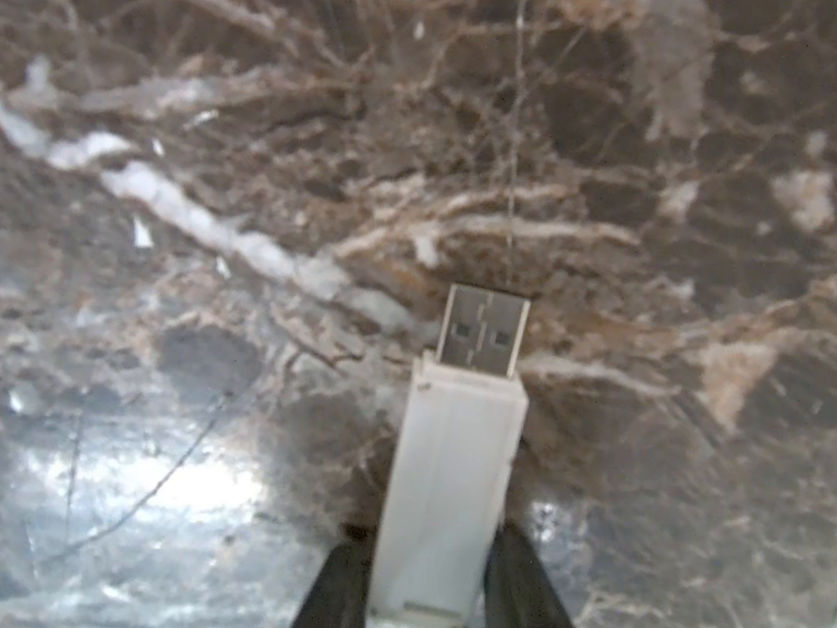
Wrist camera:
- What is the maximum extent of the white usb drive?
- The object referred to as the white usb drive is roughly 0.051 metres long.
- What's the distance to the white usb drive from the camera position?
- The white usb drive appears at a camera distance of 0.085 metres.
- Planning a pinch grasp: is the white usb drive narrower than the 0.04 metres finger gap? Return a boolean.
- True
